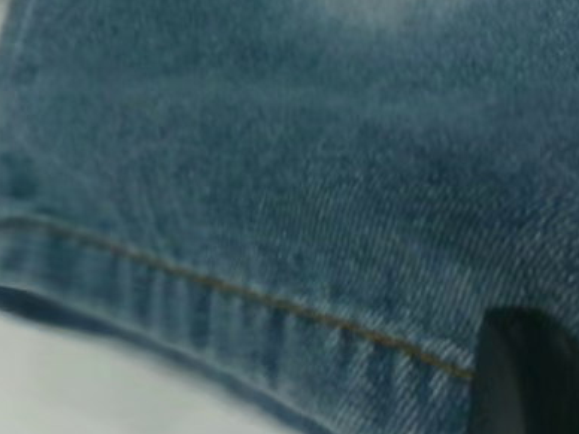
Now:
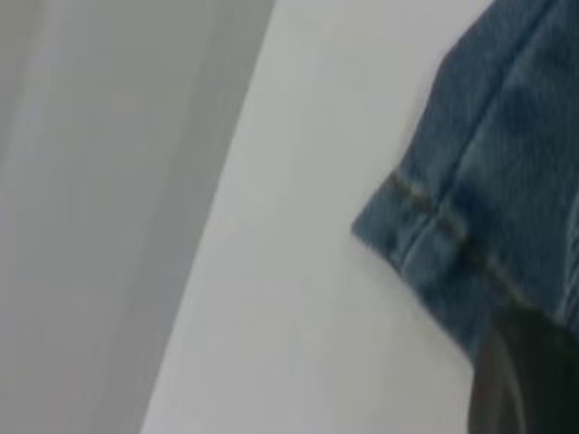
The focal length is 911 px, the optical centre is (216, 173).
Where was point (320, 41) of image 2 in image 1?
out of view
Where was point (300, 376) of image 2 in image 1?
out of view
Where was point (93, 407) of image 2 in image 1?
out of view
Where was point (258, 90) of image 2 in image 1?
out of view
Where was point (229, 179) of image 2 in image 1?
out of view
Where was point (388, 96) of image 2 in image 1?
out of view
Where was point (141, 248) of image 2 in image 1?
out of view
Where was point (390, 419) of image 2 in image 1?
out of view
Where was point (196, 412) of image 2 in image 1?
out of view
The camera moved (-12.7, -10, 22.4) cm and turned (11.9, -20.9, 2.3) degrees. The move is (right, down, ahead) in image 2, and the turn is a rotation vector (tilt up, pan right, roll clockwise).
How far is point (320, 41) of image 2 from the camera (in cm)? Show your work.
Match in image 1: out of view, so can't triangulate
Depth by eye ≈ 22.7 cm
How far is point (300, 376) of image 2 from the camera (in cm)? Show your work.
Match in image 1: out of view, so can't triangulate
Depth by eye ≈ 21.5 cm
